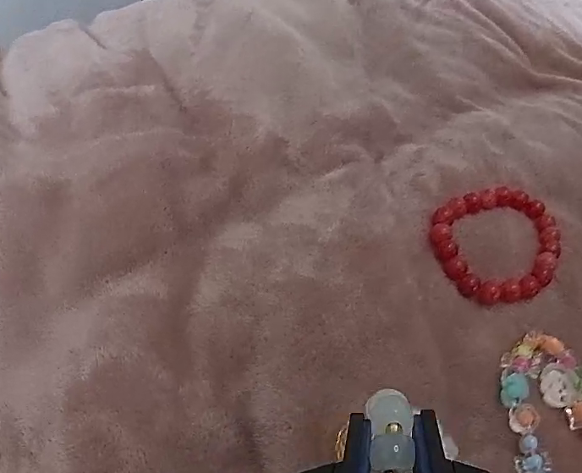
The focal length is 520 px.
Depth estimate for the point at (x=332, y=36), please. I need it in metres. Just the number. 0.326
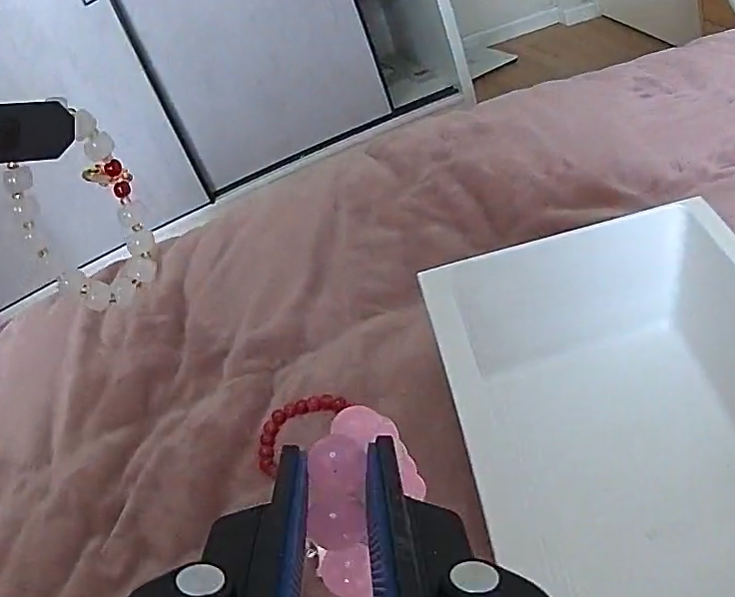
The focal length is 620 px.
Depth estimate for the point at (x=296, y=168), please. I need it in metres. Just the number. 1.783
